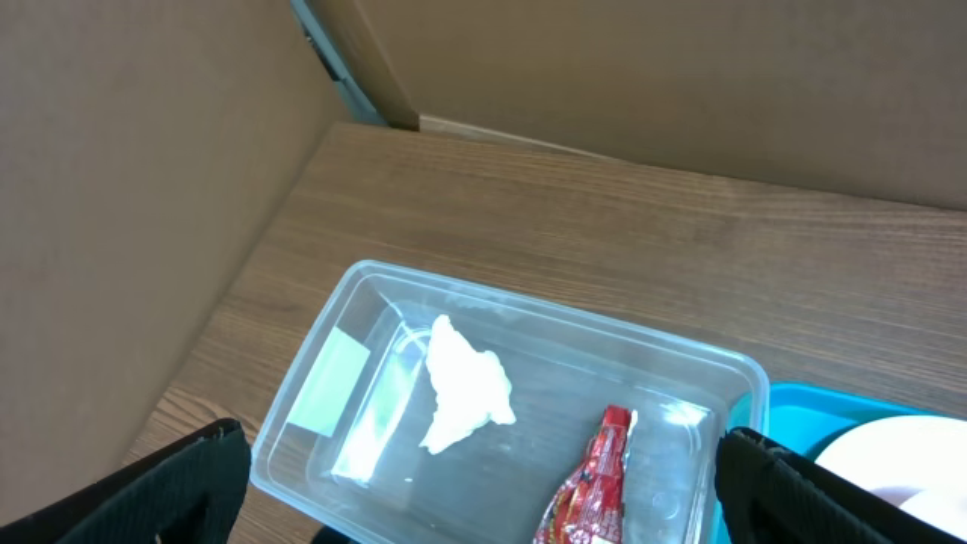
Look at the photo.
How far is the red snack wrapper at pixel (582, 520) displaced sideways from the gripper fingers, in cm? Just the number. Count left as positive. -6.9
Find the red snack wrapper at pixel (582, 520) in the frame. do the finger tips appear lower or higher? higher
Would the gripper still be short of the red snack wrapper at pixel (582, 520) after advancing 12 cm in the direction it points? yes
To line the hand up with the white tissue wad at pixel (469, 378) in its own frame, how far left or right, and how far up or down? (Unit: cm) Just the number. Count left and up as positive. (1.2, -17.6)
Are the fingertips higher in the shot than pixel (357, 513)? yes
